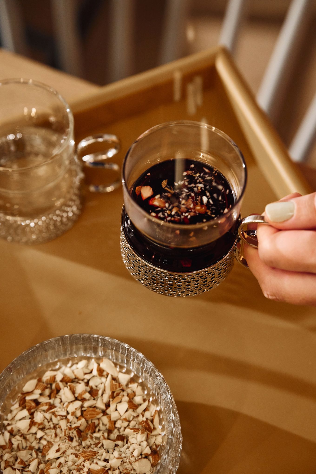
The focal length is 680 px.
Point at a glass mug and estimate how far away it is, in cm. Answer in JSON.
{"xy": [202, 205], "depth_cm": 40.1}
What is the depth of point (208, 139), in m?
0.431
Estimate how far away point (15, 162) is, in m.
0.515
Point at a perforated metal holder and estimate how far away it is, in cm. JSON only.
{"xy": [175, 278], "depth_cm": 41.3}
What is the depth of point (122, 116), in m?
0.549
